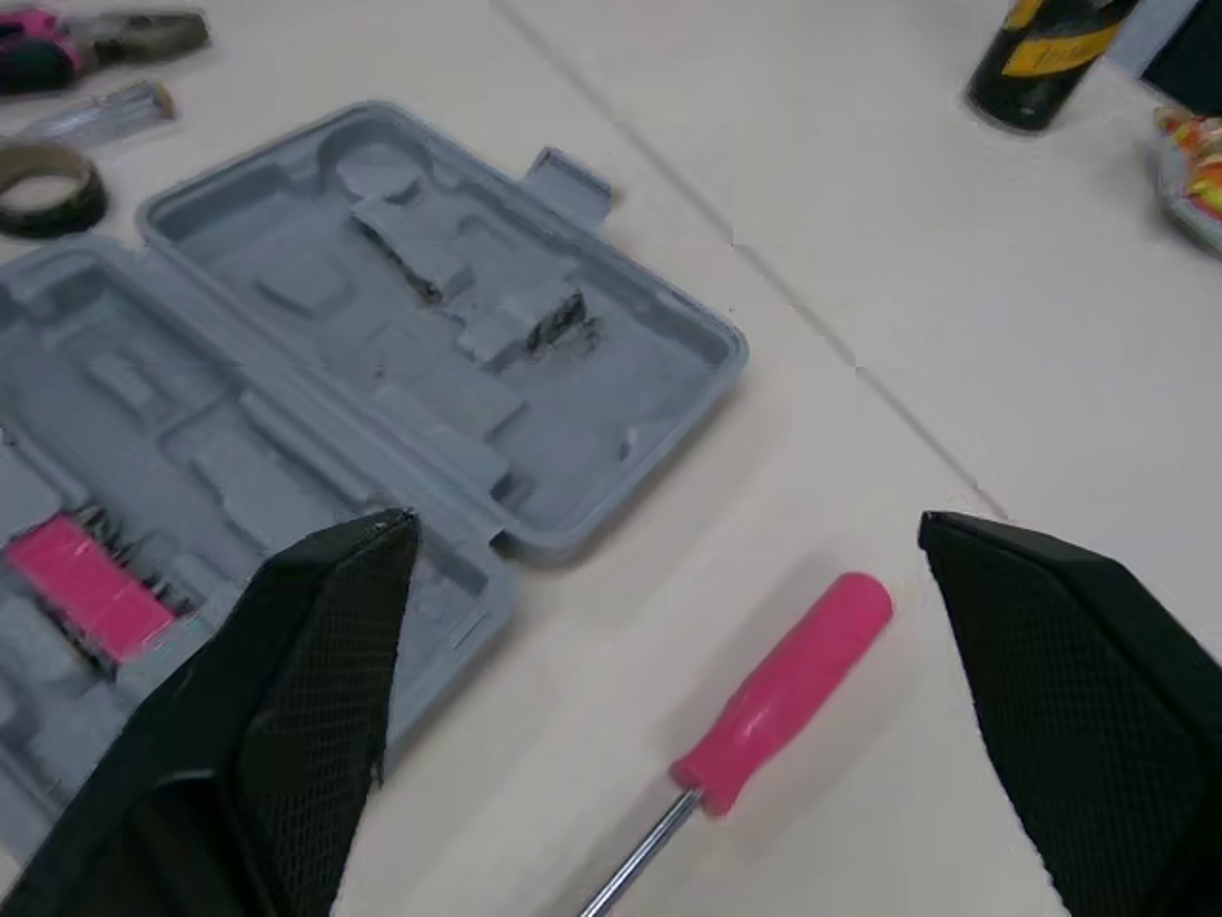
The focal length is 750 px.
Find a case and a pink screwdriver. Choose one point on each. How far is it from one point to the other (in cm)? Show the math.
Case: pixel (384, 344), depth ≈ 25.7 cm
Pink screwdriver: pixel (783, 690), depth ≈ 20.3 cm
Gap in the image plane ≈ 16.2 cm
Depth gap = 25.7 − 20.3 = 5.4 cm
Straight-line distance = √(gap in the image plane² + depth gap²) = √(16.2² + 5.4²) = 17.1 cm
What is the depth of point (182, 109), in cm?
31.8
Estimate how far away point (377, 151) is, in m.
0.310
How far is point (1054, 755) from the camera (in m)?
0.073
